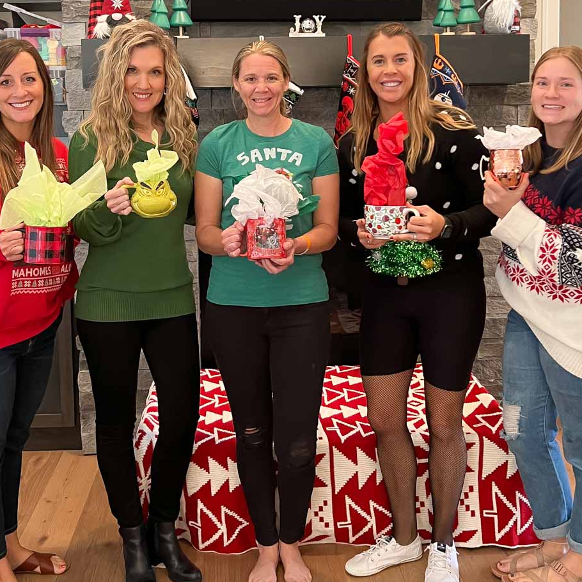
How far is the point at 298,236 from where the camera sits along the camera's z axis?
2020 millimetres

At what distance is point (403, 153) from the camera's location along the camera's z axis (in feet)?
6.61

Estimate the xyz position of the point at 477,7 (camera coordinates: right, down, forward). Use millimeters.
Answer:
(741, -1128, 3238)

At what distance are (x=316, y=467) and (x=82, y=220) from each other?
102cm

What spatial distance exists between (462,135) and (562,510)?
1.04 metres

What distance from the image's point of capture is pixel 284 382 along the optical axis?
203 centimetres

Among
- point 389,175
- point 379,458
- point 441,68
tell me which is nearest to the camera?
point 389,175

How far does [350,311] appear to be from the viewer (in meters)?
3.45

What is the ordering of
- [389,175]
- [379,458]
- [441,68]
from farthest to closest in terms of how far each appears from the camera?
1. [441,68]
2. [379,458]
3. [389,175]

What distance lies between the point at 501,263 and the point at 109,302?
102 centimetres

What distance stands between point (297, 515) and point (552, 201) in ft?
3.49

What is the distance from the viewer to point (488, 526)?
240cm

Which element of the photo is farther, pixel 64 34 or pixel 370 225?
pixel 64 34

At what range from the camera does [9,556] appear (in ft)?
7.47

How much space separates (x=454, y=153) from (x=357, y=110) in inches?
10.9

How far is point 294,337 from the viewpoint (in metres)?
2.00

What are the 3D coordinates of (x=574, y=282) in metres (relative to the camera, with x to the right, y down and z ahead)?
(0.67, -0.02, 1.90)

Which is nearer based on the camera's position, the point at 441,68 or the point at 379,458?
the point at 379,458

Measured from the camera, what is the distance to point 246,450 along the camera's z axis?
2.13m

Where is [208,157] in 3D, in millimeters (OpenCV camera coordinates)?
(-204, -332, 1996)

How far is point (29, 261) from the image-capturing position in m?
1.84

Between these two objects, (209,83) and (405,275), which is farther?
(209,83)

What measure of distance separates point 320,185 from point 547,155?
0.56 meters
